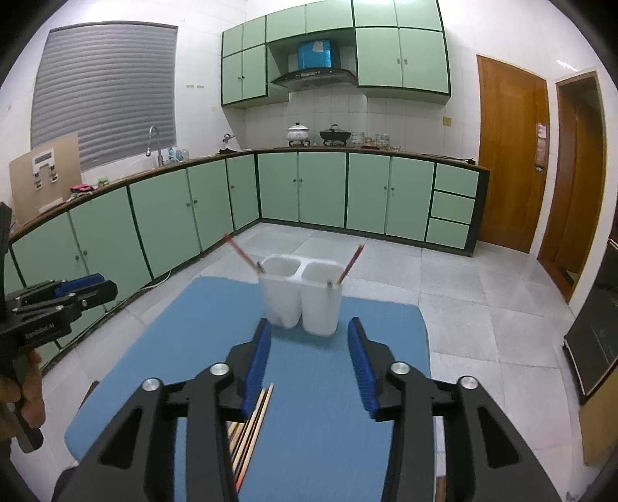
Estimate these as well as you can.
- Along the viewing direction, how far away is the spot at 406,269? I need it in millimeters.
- 1620 millimeters
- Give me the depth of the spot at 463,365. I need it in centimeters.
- 85.7 centimeters
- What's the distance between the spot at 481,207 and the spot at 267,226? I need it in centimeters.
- 204.7 centimeters
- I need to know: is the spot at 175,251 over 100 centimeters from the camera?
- yep
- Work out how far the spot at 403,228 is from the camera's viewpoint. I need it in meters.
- 1.930 meters
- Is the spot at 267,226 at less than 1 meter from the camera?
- nope
